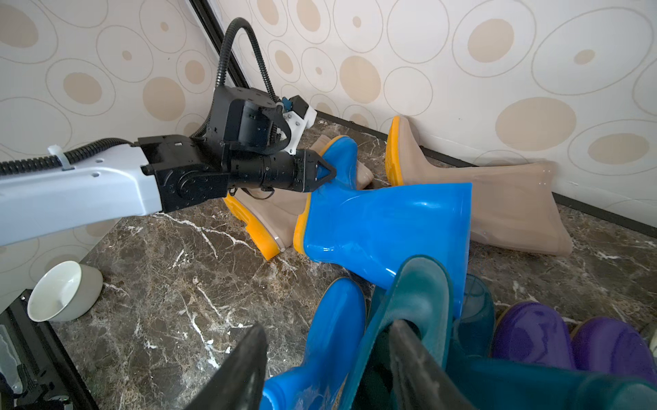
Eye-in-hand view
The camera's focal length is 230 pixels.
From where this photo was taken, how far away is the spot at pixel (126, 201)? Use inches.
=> I'd say 8.6 inches.
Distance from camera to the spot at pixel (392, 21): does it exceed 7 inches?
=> yes
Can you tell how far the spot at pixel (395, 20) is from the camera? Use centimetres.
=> It's 38.9 centimetres away.
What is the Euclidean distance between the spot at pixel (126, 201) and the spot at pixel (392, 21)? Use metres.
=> 0.455 metres
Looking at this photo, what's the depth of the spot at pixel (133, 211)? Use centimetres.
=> Close to 22.7 centimetres.
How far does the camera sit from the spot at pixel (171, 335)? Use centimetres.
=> Around 42.7 centimetres.
